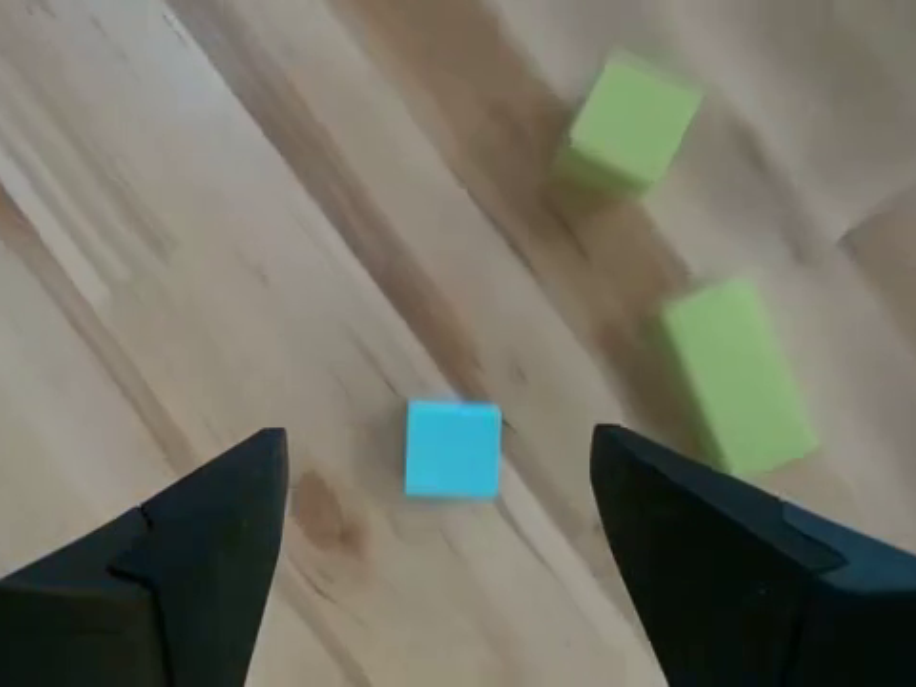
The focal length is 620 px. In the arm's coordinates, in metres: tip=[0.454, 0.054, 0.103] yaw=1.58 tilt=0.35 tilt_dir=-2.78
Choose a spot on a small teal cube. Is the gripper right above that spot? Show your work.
Small teal cube: pixel (451, 453)
Going straight down, the gripper lands at: (457, 388)
Offset right in the image ~ -0.001 m
Offset up in the image ~ -0.020 m
Image right, in the arm's axes = (cos(yaw), sin(yaw)) = (cos(1.58), sin(1.58)) = (-0.009, 1.000)
Image up, in the arm's axes = (-sin(yaw), cos(yaw)) = (-1.000, -0.009)
Move = offset right * image right + offset up * image up = -0.001 * (-0.009, 1.000) + (-0.020) * (-1.000, -0.009) = (0.020, -0.001) m
Goal = tip + move = (0.454, 0.054) + (0.020, -0.001) = (0.474, 0.053) m
Length of the move = sqrt(0.020**2 + (-0.001)**2) = 0.02002 m
Lined up (within 0.02 m)? 0.02002 >= 0.02, so no
